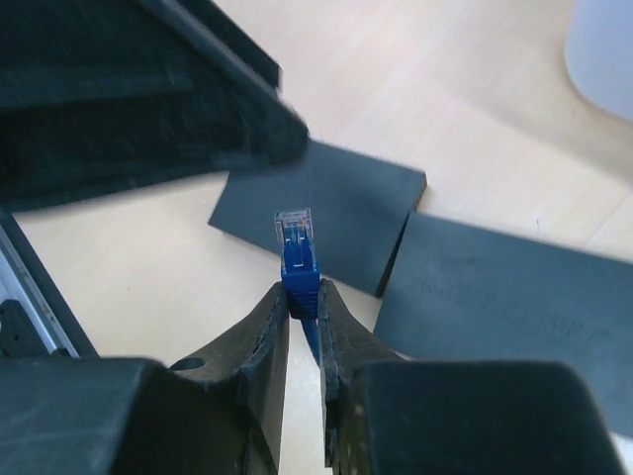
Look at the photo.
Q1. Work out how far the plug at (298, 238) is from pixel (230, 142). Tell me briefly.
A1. I get 41 millimetres.

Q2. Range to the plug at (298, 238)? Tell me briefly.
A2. 130 millimetres from the camera.

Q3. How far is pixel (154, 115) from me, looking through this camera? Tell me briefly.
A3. It's about 91 millimetres away.

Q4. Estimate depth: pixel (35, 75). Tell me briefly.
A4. 79 millimetres from the camera.

